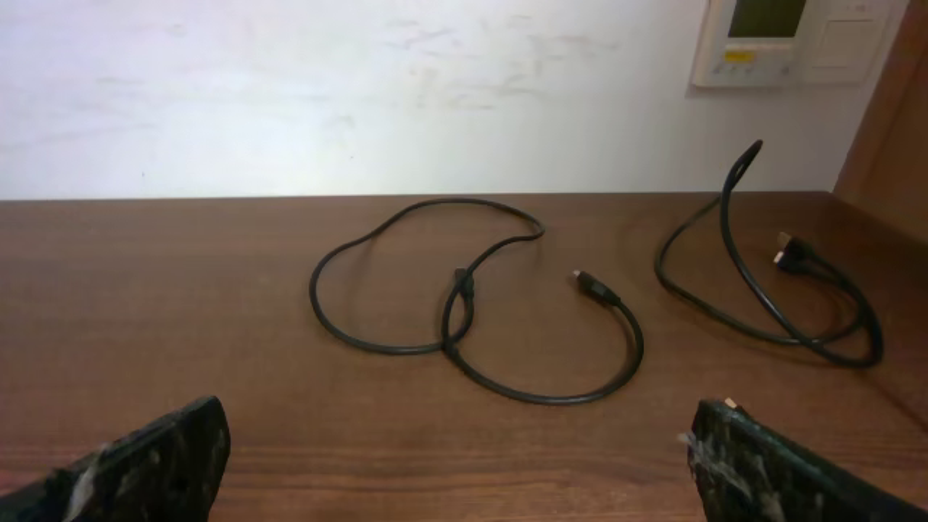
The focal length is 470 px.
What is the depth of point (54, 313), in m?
0.398
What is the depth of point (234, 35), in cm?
51.4
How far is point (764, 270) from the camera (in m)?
0.468
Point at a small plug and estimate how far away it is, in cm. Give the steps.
Location: (595, 289)
Edges: (573, 273), (614, 303)
Span in pixels = sqrt((614 - 573)^2 + (303 - 273)^2) = 51 px
Actual span: about 4.7 cm
Distance from the camera = focal length * actual span / span in pixels = 470 * 4.7 / 51 = 43.3 cm
